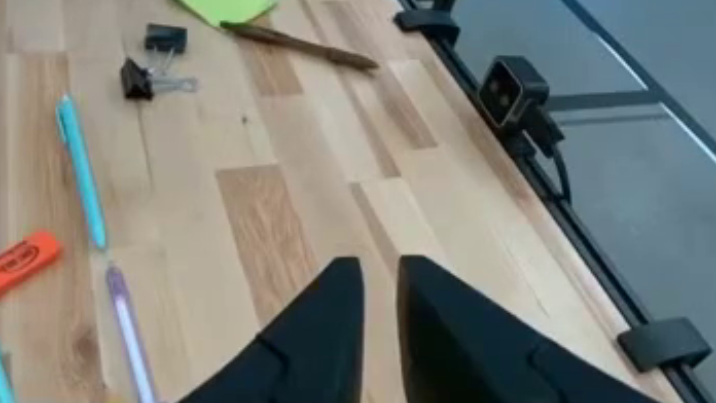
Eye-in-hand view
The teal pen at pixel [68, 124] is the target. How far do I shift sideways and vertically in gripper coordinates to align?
0.188 m to the left / 0.070 m down
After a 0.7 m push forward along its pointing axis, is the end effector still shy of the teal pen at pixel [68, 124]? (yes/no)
no
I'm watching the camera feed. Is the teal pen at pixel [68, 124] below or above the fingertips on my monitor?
above
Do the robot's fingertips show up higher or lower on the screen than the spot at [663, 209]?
lower
